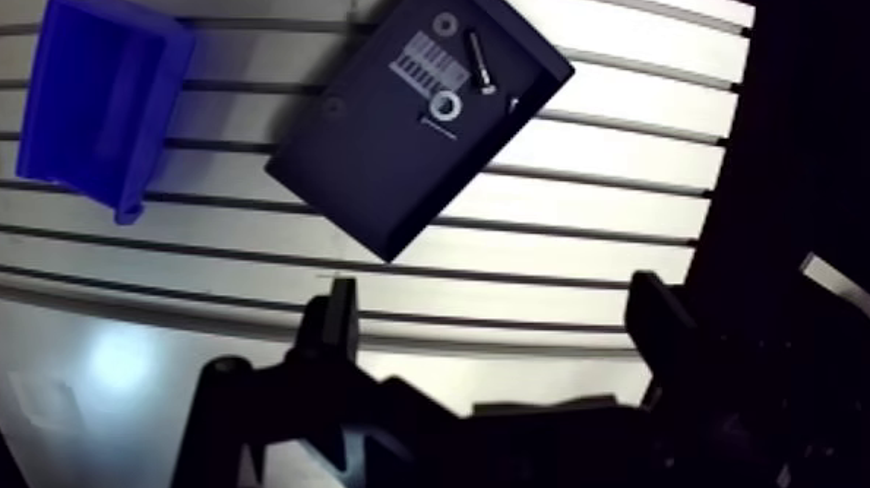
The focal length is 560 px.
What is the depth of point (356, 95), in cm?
41.3
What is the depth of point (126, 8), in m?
0.351
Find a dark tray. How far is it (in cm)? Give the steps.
Pixel: (377, 177)
Edges: (354, 57), (479, 170)
Size in pixels = sqrt((479 - 354)^2 + (170 - 57)^2) = 169 px
Actual size: about 12.6 cm
Depth = focal length * actual size / size in pixels = 560 * 12.6 / 169 = 41.8 cm
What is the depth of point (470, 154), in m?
0.430
